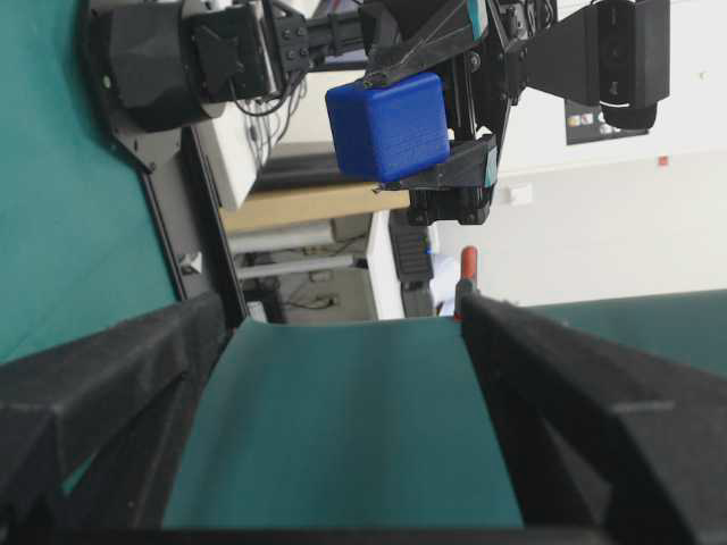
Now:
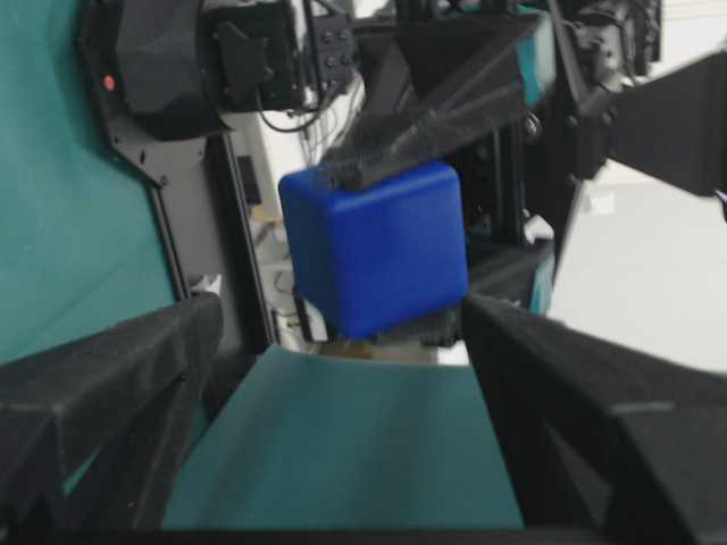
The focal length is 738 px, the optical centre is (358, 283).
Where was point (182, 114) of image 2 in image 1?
[168, 105]
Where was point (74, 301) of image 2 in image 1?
[92, 268]
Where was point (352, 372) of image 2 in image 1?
[322, 333]
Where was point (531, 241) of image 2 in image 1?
[480, 137]
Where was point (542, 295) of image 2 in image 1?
[491, 168]
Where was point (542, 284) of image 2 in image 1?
[491, 159]
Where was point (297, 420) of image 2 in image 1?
[280, 374]
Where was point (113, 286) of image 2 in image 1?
[119, 258]
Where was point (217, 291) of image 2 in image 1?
[199, 267]
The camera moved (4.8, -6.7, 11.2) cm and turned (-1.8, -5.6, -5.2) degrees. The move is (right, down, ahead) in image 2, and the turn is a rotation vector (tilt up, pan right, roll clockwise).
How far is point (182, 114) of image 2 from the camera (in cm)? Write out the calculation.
In image 1: (168, 105)
Lens distortion: small
Corrected for the turn = (168, 105) rotated by (1.8, 5.6, 5.2) degrees = (260, 71)
Parallax in x = 260 - 182 = 78 px
Pixels from centre = 260 - 358 = -98 px
Depth = (focal length · move right - pixels from centre · move ahead) / parallax = (738 · 4.8 - (-98) · 11.2) / 78 = (3542.4 - (-1097.6)) / 78 = 4640 / 78 = 59.5 cm
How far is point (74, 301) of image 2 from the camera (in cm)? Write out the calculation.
In image 1: (92, 268)
Lens distortion: small
Corrected for the turn = (92, 268) rotated by (1.8, 5.6, 5.2) degrees = (174, 225)
Parallax in x = 174 - 74 = 100 px
Pixels from centre = 174 - 358 = -184 px
Depth = (focal length · move right - pixels from centre · move ahead) / parallax = (738 · 4.8 - (-184) · 11.2) / 100 = (3542.4 - (-2060.8)) / 100 = 5603.2 / 100 = 56.0 cm
